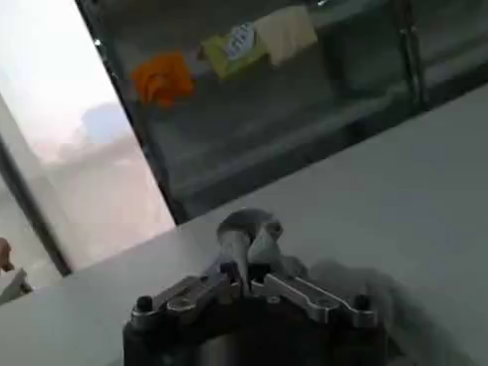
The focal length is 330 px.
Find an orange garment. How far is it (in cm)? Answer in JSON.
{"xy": [160, 77], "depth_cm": 103.5}
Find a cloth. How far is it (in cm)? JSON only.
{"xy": [285, 28], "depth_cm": 110.1}
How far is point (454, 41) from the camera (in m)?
1.699
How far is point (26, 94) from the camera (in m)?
1.545
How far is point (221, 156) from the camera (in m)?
1.307
